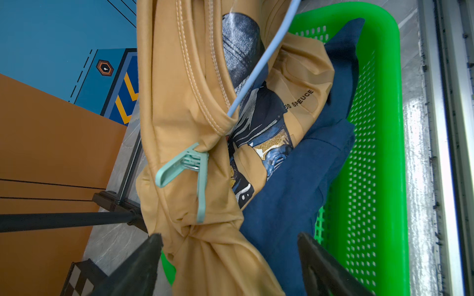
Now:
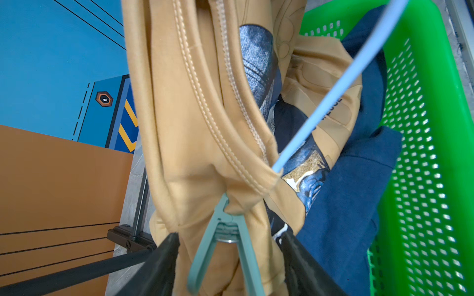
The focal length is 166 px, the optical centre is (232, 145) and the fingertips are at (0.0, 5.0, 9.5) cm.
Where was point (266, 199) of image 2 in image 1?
[237, 163]
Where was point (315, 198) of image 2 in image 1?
[277, 168]
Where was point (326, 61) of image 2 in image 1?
[308, 59]
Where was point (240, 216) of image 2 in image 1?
[204, 153]
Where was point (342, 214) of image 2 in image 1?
[295, 182]
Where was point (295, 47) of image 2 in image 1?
[284, 43]
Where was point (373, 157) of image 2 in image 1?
[327, 139]
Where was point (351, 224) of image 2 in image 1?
[301, 189]
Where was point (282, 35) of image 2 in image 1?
[273, 30]
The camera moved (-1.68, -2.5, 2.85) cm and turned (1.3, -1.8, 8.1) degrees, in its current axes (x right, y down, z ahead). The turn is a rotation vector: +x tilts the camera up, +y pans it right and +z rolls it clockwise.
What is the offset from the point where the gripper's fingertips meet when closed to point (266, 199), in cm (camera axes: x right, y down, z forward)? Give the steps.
In image 1: (237, 163)
Lens distortion: small
Without the rotation = (237, 163) rotated by (-1.3, 1.8, -8.1) degrees = (245, 166)
Parallax in y = 166 - 199 = -33 px
Pixels from centre = 166 - 145 = 21 px
Depth = (focal length * move down - pixels from centre * move ahead) / parallax = (166 * (-2.5) - 21 * 2.85) / (-33) = (-415 - 59.85) / (-33) = -474.85 / (-33) = 14.4 cm
Right of the camera ~ 3.0 cm
Down from the camera ~ 4.4 cm
From the fingertips = (right, down, depth) - fingertips = (3.0, 4.4, 14.4) - (0.0, 5.0, 9.5) = (3.0, -0.6, 4.9) cm
Between the fingers? no
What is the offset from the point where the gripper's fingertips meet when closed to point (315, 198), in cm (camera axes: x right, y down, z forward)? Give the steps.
In image 1: (277, 168)
Lens distortion: small
Without the rotation = (277, 168) rotated by (-1.3, 1.8, -8.1) degrees = (286, 165)
Parallax in y = 165 - 198 = -33 px
Pixels from centre = 165 - 145 = 20 px
Depth = (focal length * move down - pixels from centre * move ahead) / parallax = (166 * (-2.5) - 20 * 2.85) / (-33) = (-415 - 57) / (-33) = -472 / (-33) = 14.3 cm
Right of the camera ~ 7.2 cm
Down from the camera ~ 4.3 cm
From the fingertips = (right, down, depth) - fingertips = (7.2, 4.3, 14.3) - (0.0, 5.0, 9.5) = (7.2, -0.7, 4.8) cm
Between the fingers? no
